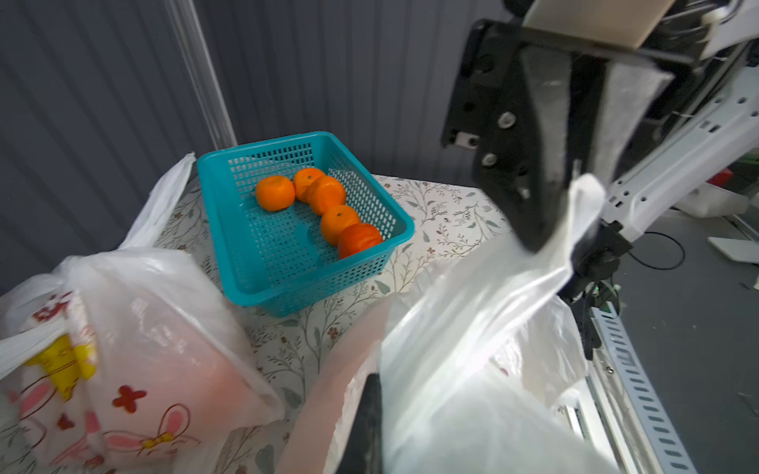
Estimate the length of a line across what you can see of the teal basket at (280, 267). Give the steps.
Physical size ≈ 26.3 cm
Edge pixels: (213, 241), (395, 201)
Size in the image = √((395 - 213)² + (241 - 201)²) = 186 px
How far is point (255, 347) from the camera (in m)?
0.363
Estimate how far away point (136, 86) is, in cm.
48.3
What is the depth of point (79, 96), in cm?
40.3
